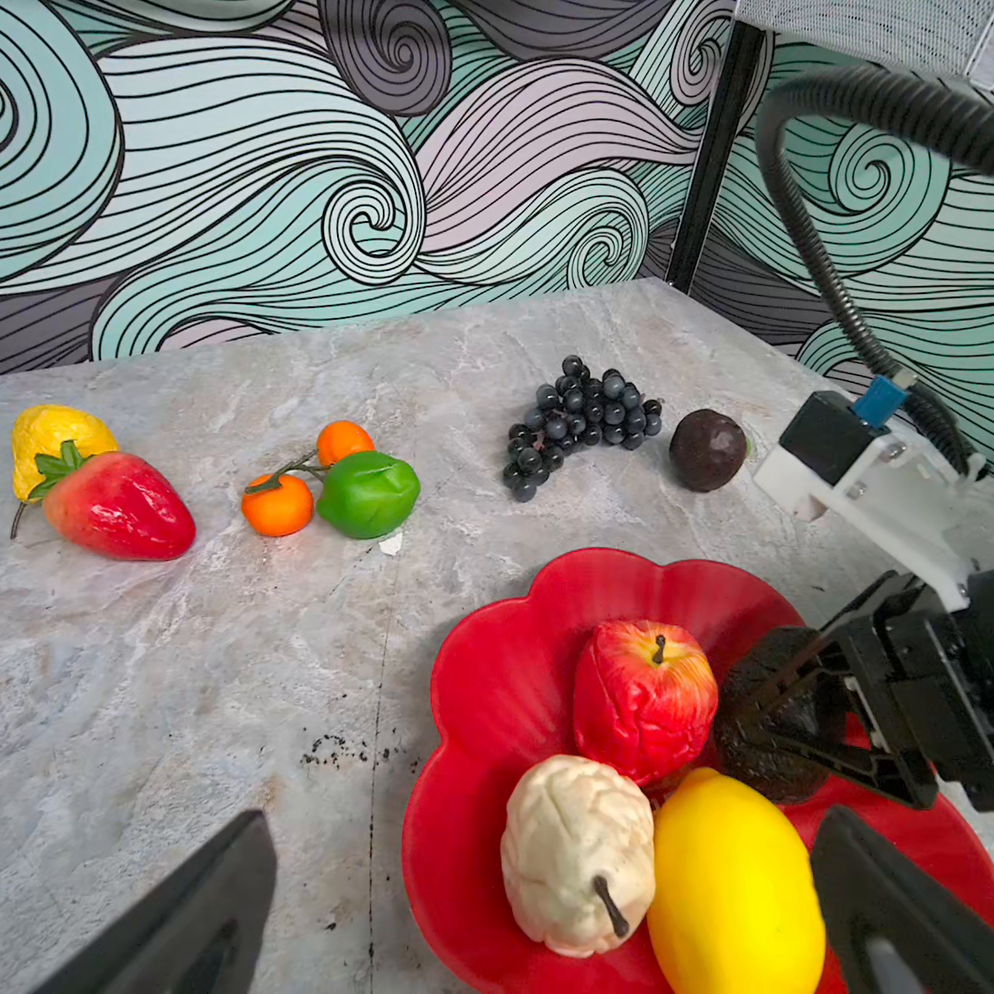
To reach the dark fruit at (706, 443), which way would the yellow fruit at (50, 422) need to slide across the image, right or left?
Right.
Is the strawberry at (116, 509) within 500mm of the gripper fingertips along a straight line? Reply YES or NO.
YES.
Does pushing the gripper 220mm ahead make its fingertips undershoot the yellow fruit at (50, 422)? Reply YES or NO.
YES.
